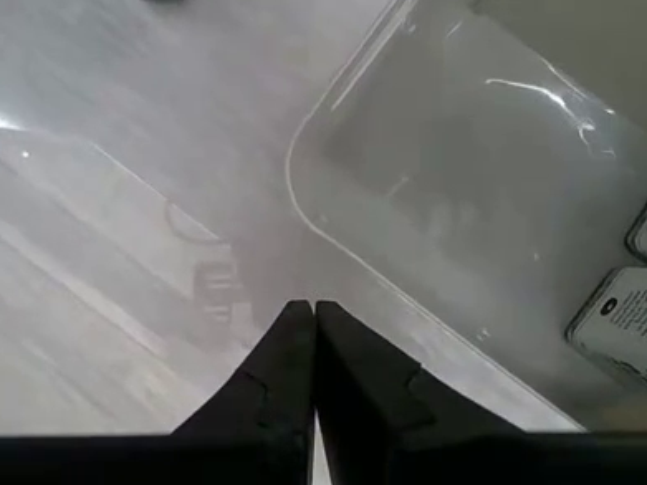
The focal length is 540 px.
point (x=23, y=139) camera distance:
24.7 centimeters
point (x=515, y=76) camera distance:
26.2 centimeters
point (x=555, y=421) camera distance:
26.1 centimeters
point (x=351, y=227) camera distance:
25.7 centimeters
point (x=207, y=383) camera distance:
25.2 centimeters
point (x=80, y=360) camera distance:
24.8 centimeters
